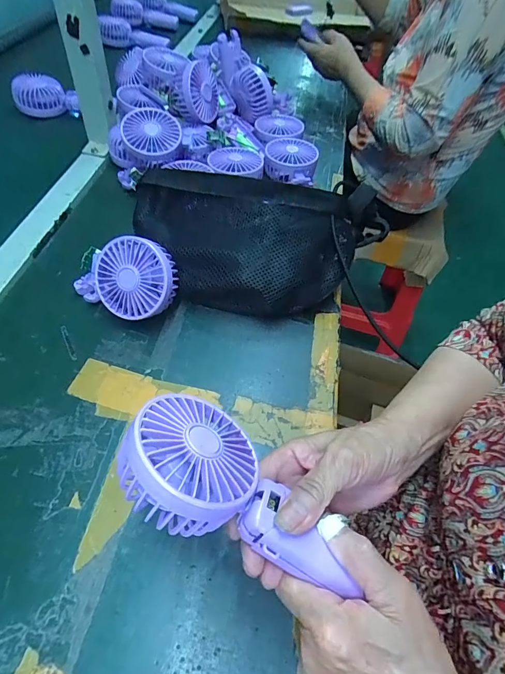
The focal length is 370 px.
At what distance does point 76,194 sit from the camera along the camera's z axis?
0.57 metres

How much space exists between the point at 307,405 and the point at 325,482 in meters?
0.15

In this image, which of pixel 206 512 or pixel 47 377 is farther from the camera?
pixel 47 377

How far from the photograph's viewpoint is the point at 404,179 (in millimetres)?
864

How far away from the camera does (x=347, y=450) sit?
243 mm

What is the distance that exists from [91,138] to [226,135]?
233mm

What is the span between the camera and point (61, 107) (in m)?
0.71

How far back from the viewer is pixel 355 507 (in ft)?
0.87

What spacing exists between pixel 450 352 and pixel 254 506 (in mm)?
241

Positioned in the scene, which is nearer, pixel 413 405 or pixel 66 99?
pixel 413 405

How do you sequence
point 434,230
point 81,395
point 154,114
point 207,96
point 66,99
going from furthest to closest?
point 434,230 → point 66,99 → point 207,96 → point 154,114 → point 81,395

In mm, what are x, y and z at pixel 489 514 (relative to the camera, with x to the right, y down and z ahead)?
(149, 111, 235)

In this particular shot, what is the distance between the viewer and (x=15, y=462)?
13.04 inches

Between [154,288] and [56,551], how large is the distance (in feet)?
0.81

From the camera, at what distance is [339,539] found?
0.23 m

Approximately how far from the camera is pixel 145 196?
444mm

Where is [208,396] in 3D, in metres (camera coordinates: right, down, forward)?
(-0.045, 0.061, 0.383)

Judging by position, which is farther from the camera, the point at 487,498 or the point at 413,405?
the point at 413,405

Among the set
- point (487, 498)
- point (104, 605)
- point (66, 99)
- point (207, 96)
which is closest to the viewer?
point (487, 498)

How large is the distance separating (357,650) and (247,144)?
2.156 ft

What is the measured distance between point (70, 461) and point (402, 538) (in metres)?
0.30

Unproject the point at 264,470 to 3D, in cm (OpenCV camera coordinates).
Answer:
(0.8, 9.5, 26.5)

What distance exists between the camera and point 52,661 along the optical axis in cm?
25.4
